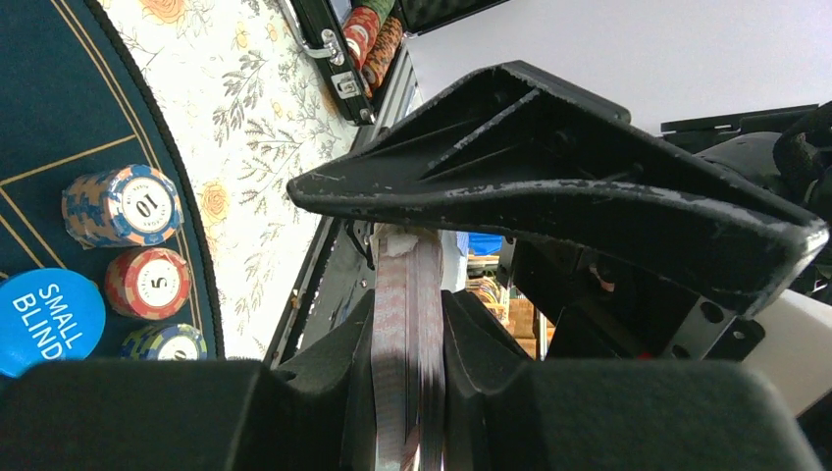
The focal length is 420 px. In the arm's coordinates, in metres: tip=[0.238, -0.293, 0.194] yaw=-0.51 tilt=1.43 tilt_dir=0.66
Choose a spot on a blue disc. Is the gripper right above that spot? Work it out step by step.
Blue disc: pixel (50, 298)
Where the gripper would land: (80, 308)
Error right in the picture ≈ -0.014 m
Error up in the picture ≈ 0.004 m
Picture right, in the arm's axes = (cos(yaw), sin(yaw)) = (cos(-0.51), sin(-0.51)) = (0.873, -0.488)
Picture up, in the arm's axes = (-sin(yaw), cos(yaw)) = (0.488, 0.873)
Move = error right * picture right + error up * picture up = -0.014 * (0.873, -0.488) + 0.004 * (0.488, 0.873) = (-0.010, 0.010) m
Target = tip + move = (0.238, -0.293) + (-0.010, 0.010) = (0.228, -0.283) m
Length of the move = sqrt((-0.010)^2 + 0.010^2) = 0.014 m
Lined up (within 0.02 m)? 0.014 < 0.02, so yes
